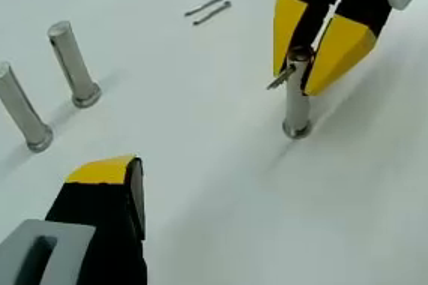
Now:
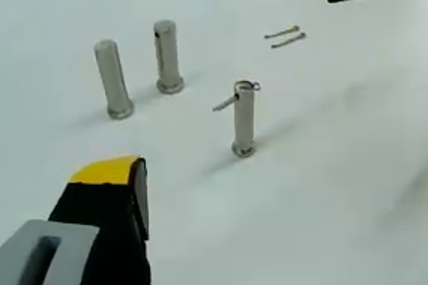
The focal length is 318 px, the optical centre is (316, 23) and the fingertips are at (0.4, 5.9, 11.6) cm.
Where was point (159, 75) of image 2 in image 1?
[71, 88]
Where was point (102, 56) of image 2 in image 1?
[0, 85]
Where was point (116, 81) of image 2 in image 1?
[23, 109]
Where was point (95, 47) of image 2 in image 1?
out of view
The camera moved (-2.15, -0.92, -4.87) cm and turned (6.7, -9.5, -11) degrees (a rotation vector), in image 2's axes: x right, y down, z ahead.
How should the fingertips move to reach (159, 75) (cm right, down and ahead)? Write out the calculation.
Same point in image 1: (71, 88)
Lens distortion: too large to triangulate
Estimated depth ≈ 25.8 cm
Right of the camera ≈ -14.1 cm
Down from the camera ≈ 4.7 cm
Offset = (right, down, depth) - fingertips = (-14.1, 4.7, 25.8) - (0.4, 5.9, 11.6) = (-14.5, -1.2, 14.2) cm
If I closed now, would that point be between the fingertips? no
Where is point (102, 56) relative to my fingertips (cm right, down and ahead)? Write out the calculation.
Same point in image 1: (0, 85)
Lens distortion: too large to triangulate
Estimated depth ≈ 19.5 cm
Right of the camera ≈ -15.8 cm
Down from the camera ≈ 2.4 cm
Offset = (right, down, depth) - fingertips = (-15.8, 2.4, 19.5) - (0.4, 5.9, 11.6) = (-16.2, -3.5, 7.9) cm
If I closed now, would that point be between the fingertips? no
